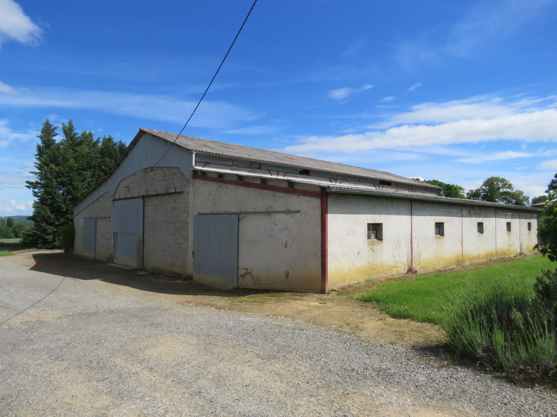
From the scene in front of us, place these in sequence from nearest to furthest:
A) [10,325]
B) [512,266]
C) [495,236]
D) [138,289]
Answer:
[10,325], [138,289], [512,266], [495,236]

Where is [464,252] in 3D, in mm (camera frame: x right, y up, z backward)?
(8127, -1913, -15203)

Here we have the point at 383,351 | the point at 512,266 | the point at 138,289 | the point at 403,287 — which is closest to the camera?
the point at 383,351

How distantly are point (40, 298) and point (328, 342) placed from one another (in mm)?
8138

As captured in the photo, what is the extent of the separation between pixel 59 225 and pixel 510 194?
66233 millimetres

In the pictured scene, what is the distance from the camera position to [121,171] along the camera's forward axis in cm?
1786

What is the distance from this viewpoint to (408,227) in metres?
12.4

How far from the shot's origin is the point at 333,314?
7.32 m

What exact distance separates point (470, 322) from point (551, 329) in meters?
0.96

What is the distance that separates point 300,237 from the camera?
9.56 metres

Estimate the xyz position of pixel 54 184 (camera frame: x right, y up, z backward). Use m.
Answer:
(-21.60, 2.28, -33.41)

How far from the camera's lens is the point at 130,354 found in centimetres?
502

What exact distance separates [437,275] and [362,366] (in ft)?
26.5

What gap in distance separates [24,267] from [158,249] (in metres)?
8.02

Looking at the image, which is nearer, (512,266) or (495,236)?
(512,266)

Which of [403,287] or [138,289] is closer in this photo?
[403,287]

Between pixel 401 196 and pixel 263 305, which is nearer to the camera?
pixel 263 305

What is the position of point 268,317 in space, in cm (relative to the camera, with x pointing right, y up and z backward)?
(-20, -229, -727)

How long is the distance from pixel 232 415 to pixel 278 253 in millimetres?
6617

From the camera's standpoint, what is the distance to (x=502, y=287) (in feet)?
18.4

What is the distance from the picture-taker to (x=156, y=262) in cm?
1465

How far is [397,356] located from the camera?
4.89 m

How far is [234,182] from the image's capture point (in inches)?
440
